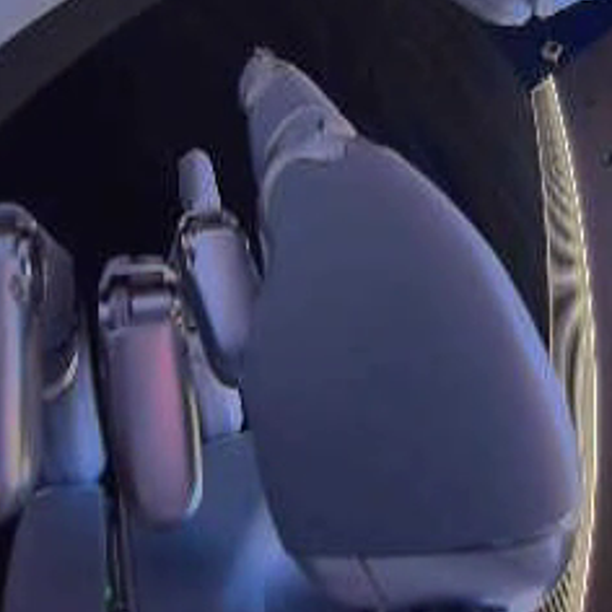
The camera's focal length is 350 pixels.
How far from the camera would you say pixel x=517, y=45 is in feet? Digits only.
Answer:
5.6
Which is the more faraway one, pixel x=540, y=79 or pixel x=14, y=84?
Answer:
pixel x=540, y=79
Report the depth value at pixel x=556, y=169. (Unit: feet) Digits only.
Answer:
4.9
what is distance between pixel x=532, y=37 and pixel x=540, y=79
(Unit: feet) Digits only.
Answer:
0.8
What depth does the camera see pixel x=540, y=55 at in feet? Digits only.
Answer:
5.6
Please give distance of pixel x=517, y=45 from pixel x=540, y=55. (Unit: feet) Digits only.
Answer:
0.6
